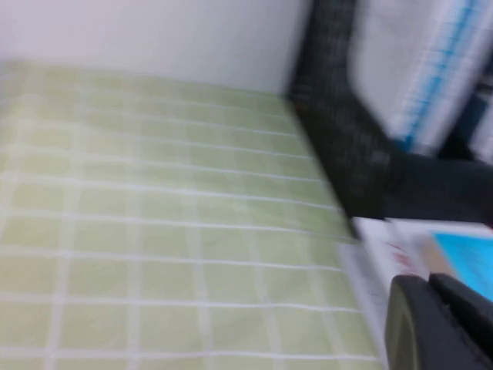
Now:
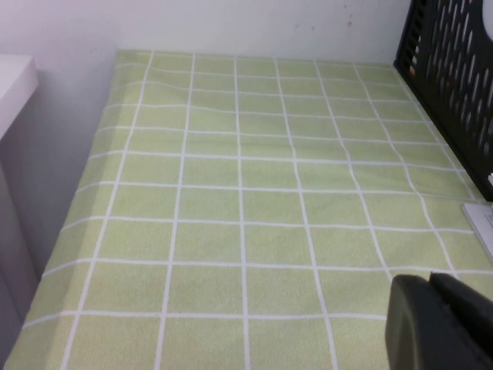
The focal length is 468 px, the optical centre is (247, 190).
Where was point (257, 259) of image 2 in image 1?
[148, 296]
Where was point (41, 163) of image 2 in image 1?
out of view
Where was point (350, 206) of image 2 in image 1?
[238, 241]
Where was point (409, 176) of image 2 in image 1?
[291, 213]
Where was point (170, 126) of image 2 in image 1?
[61, 146]
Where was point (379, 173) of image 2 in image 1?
[265, 208]
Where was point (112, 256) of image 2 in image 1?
out of view
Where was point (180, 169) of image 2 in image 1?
[71, 196]
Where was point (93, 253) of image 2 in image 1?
out of view
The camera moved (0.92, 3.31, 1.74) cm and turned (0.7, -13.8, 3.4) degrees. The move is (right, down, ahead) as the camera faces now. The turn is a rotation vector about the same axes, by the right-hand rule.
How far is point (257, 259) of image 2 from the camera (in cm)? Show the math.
Same point in image 1: (148, 296)
Lens distortion: small
Corrected for the turn = (148, 296) rotated by (-0.7, 13.8, -3.4) degrees = (268, 302)
Shift in y = 302 - 259 = 43 px
Pixels from centre = 302 - 190 = 112 px
Depth = (focal length * move down - pixels from centre * move ahead) / shift = (468 * 3.31 - 112 * 1.74) / 43 = (1549.08 - 194.88) / 43 = 1354.2 / 43 = 31.5 cm
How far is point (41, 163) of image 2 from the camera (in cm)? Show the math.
Same point in image 1: out of view, so can't triangulate
Depth by eye: about 67.2 cm
